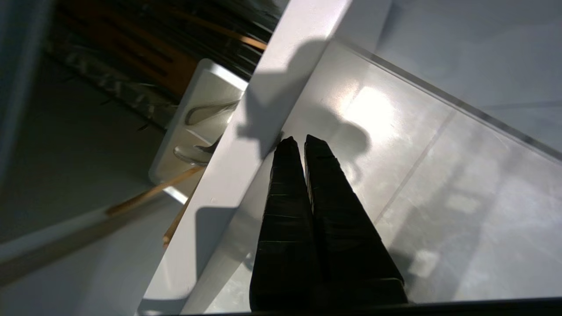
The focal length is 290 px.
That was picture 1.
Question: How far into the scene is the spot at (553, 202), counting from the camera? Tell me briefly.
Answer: About 0.742 m.

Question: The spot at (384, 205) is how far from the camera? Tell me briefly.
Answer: Depth: 0.853 m.

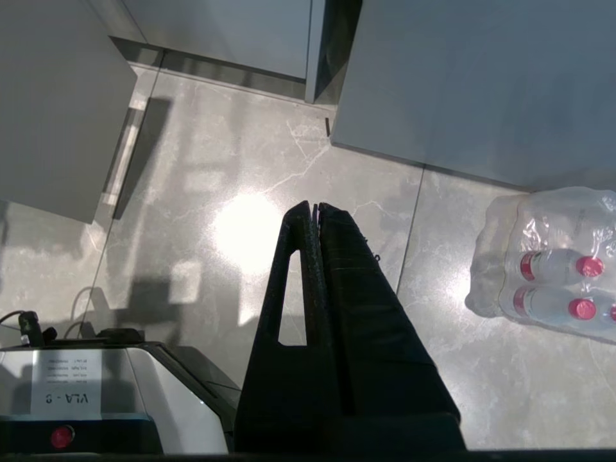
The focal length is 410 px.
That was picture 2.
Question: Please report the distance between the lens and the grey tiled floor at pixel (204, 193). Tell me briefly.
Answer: It's 0.831 m away.

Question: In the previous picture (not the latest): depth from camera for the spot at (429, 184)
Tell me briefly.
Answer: 0.813 m, roughly.

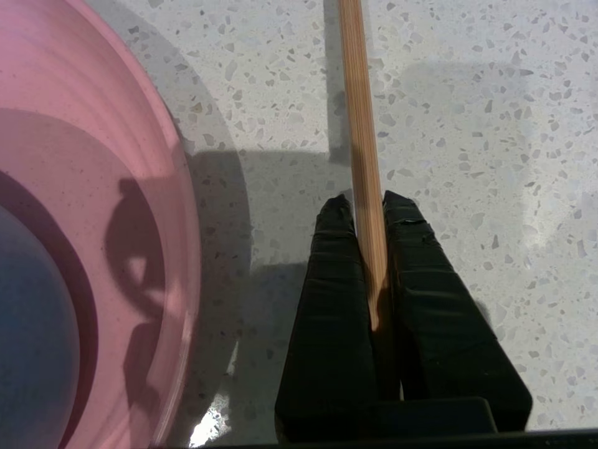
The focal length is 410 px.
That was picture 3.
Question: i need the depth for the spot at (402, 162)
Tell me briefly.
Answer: Close to 0.140 m.

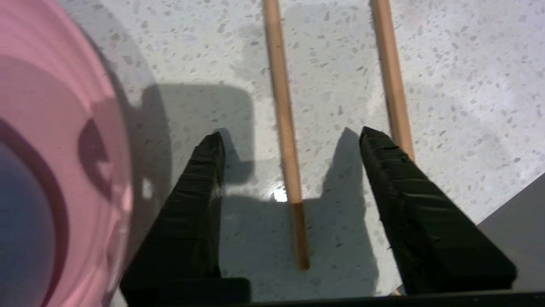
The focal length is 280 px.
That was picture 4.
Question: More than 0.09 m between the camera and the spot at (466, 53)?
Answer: Yes.

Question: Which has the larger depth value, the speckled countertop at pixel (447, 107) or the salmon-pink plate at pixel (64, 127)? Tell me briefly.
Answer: I think the speckled countertop.

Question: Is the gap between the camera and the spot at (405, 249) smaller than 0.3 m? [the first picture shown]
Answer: No.

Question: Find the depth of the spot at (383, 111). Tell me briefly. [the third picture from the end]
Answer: 0.653 m.

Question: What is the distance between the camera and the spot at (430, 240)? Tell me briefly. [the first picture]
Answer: Around 0.835 m.

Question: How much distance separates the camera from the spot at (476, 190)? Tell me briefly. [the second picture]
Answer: It's 0.841 m away.

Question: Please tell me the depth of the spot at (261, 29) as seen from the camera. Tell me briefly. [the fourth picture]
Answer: Looks like 0.136 m.

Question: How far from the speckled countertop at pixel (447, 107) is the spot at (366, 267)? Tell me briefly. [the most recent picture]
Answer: Roughly 0.092 m.

